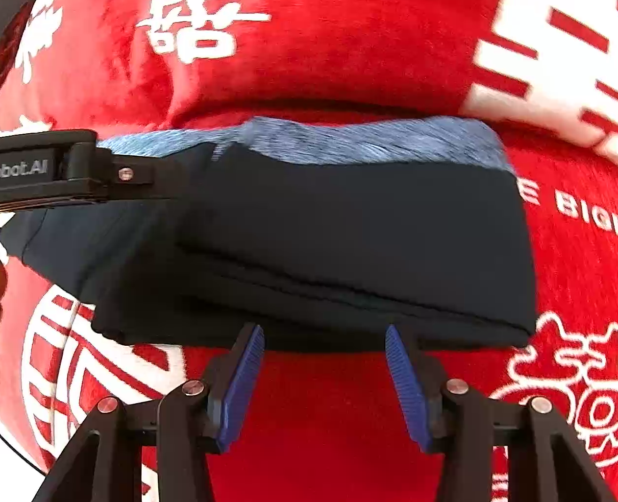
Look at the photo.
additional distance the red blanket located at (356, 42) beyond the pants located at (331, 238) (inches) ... 1.4
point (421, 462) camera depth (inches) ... 5.5
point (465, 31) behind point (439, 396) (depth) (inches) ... 3.9
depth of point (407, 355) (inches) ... 3.6
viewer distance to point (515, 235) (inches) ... 6.1
